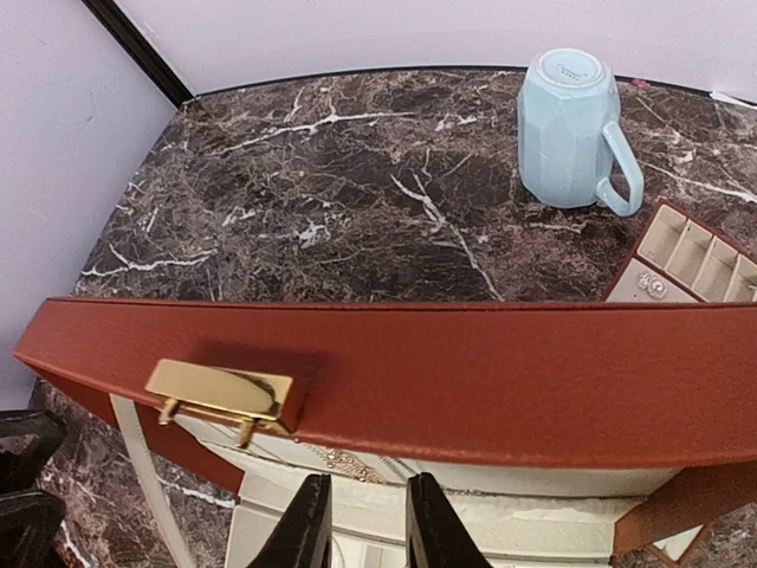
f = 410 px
> I need the approach-axis distance from the fingertips to the light-blue mug at 571,139.
[a] 3.7 in [b] 7.6 in [c] 1.8 in [d] 0.9 in
[b] 7.6 in
> Vertically, in the gripper's view, how far is the light-blue mug at 571,139 from the jaws' center line?
[a] up by 2.9 in [b] down by 2.9 in
[a] up by 2.9 in
> What move in the plane perpendicular to the gripper's axis makes the tool tip face the gold clasp at 248,399 head-on?
[a] right by 0.8 in, down by 1.7 in [b] left by 0.8 in, up by 1.7 in [c] left by 0.8 in, down by 1.7 in [d] right by 0.8 in, up by 1.7 in
[b] left by 0.8 in, up by 1.7 in
> Should the hand be moved left or right to match up with the light-blue mug at 571,139?
[a] right [b] left
[a] right
